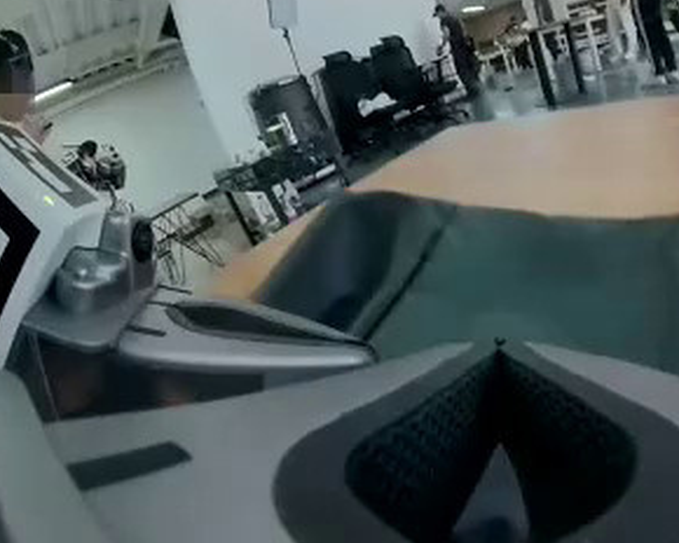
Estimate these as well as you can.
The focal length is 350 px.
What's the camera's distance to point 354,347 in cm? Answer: 17 centimeters
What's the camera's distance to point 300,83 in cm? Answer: 319 centimeters
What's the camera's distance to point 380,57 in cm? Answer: 348 centimeters
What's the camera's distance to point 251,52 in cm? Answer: 320 centimeters
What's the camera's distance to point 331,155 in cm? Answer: 199 centimeters
